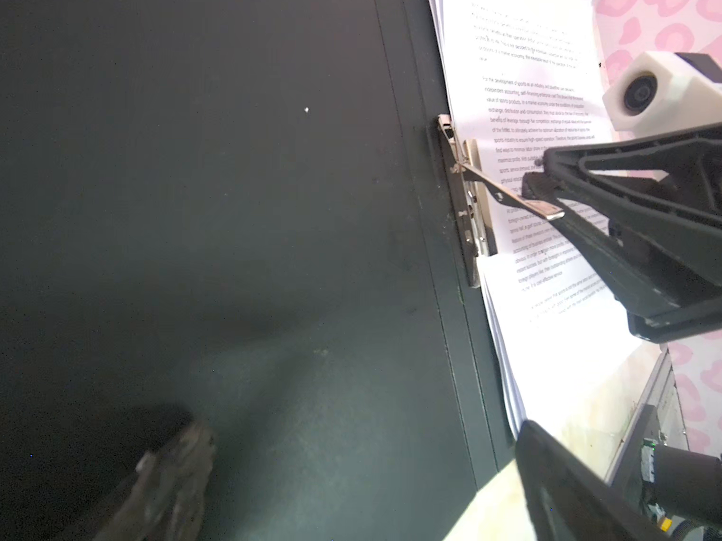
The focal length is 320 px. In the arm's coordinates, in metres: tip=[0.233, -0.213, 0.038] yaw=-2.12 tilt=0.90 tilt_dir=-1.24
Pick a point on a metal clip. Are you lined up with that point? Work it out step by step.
Metal clip: pixel (468, 208)
Where the gripper would land if lowered vertically: (304, 416)
Error right in the image ~ 0.104 m
Error up in the image ~ 0.094 m
Image right, in the arm's axes = (cos(yaw), sin(yaw)) = (cos(-2.12), sin(-2.12)) = (-0.522, -0.853)
Image up, in the arm's axes = (-sin(yaw), cos(yaw)) = (0.853, -0.522)
Move = error right * image right + error up * image up = 0.104 * (-0.522, -0.853) + 0.094 * (0.853, -0.522) = (0.026, -0.138) m
Target = tip + move = (0.233, -0.213) + (0.026, -0.138) = (0.259, -0.351) m
Length of the move = sqrt(0.026**2 + (-0.138)**2) = 0.140 m
Lined up (within 0.02 m)? 0.140 >= 0.02, so no
